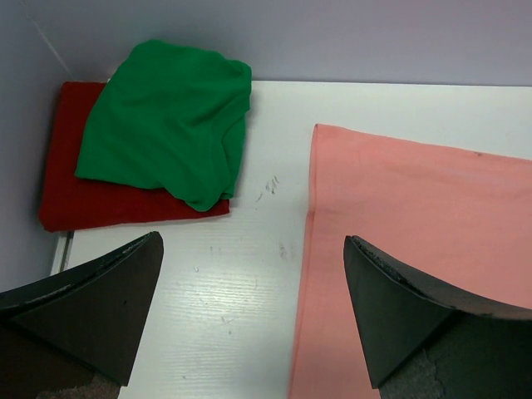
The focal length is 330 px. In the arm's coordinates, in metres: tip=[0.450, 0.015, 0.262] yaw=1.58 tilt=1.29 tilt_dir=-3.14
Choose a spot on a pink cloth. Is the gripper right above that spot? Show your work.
Pink cloth: at (445, 209)
Spot straight below the gripper: (257, 301)
Gap right in the image ≈ 0.242 m
Gap up in the image ≈ 0.117 m
Image right, in the arm's axes = (cos(yaw), sin(yaw)) = (cos(1.58), sin(1.58)) = (-0.009, 1.000)
Image up, in the arm's axes = (-sin(yaw), cos(yaw)) = (-1.000, -0.009)
Move = gap right × image right + gap up × image up = 0.242 × (-0.009, 1.000) + 0.117 × (-1.000, -0.009) = (-0.119, 0.241) m
New position = tip + move = (0.450, 0.015) + (-0.119, 0.241) = (0.331, 0.256) m
Length of the move = √((-0.119)² + 0.241²) = 0.269 m
Lined up (within 0.02 m)? 0.269 ≥ 0.02, so no
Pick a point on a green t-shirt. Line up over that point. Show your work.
Green t-shirt: at (165, 126)
Spot straight below the gripper: (257, 301)
Gap right in the image ≈ -0.111 m
Gap up in the image ≈ 0.184 m
Image right, in the arm's axes = (cos(yaw), sin(yaw)) = (cos(1.58), sin(1.58)) = (-0.009, 1.000)
Image up, in the arm's axes = (-sin(yaw), cos(yaw)) = (-1.000, -0.009)
Move = gap right × image right + gap up × image up = -0.111 × (-0.009, 1.000) + 0.184 × (-1.000, -0.009) = (-0.183, -0.113) m
New position = tip + move = (0.450, 0.015) + (-0.183, -0.113) = (0.267, -0.098) m
Length of the move = √((-0.183)² + (-0.113)²) = 0.215 m
Already lined up (within 0.02 m)? 0.215 ≥ 0.02, so no
